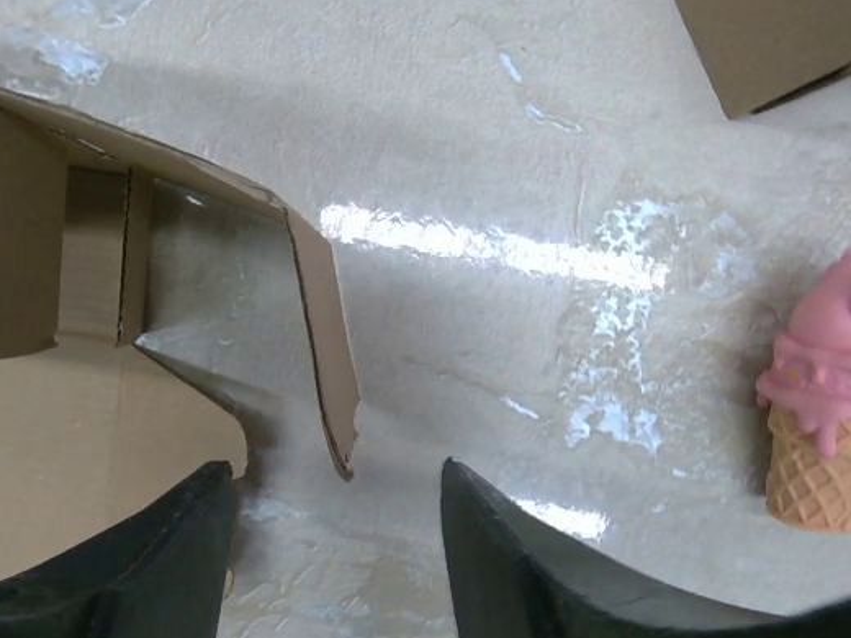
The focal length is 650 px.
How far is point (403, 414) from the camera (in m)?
0.200
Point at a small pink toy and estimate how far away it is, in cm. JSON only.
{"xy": [805, 386], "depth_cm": 16.5}
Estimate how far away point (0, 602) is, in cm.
6.9
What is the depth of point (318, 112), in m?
0.187
